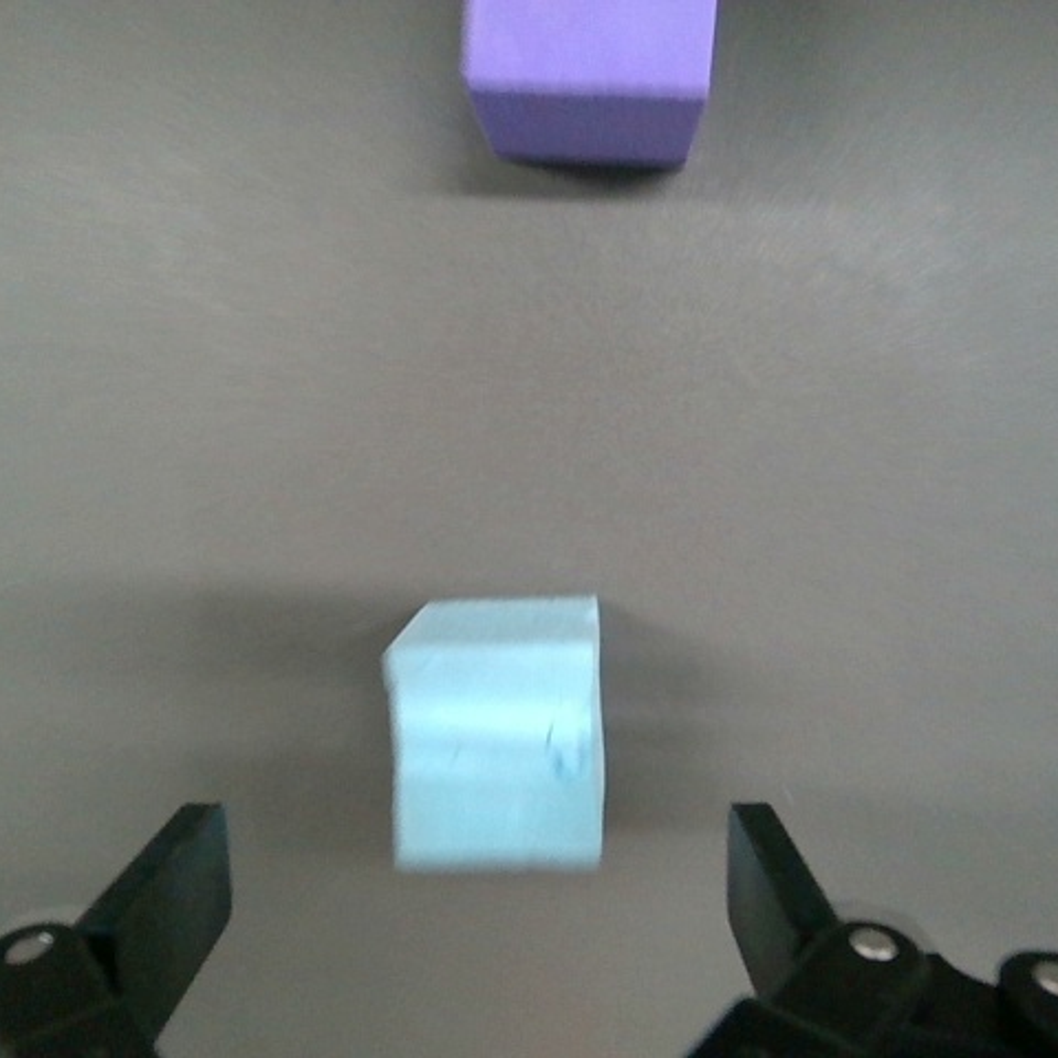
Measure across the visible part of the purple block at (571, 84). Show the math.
Actual size ≈ 6.2 cm
Edges: (466, 84), (710, 84)
Apparent size = 710 − 466 = 244 px
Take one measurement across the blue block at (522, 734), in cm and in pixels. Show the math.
Actual size ≈ 4.8 cm
Edges: (393, 739), (602, 732)
Apparent size = √((602 − 393)² + (739 − 732)²) = 209 px
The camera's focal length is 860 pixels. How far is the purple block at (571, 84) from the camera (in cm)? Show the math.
Depth = focal length × actual size / apparent size = 860 × 6.2 / 244 = 21.9 cm
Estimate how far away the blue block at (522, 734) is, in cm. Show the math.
Depth = focal length × actual size / apparent size = 860 × 4.8 / 209 = 19.8 cm
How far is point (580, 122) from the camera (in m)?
0.24
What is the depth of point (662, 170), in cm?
26.5
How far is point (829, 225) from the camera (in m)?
0.26
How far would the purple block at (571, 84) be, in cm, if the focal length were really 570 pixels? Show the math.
Depth = focal length × actual size / apparent size = 570 × 6.2 / 244 = 14.5 cm
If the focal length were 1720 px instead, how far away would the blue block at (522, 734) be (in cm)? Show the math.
Depth = focal length × actual size / apparent size = 1720 × 4.8 / 209 = 39.5 cm
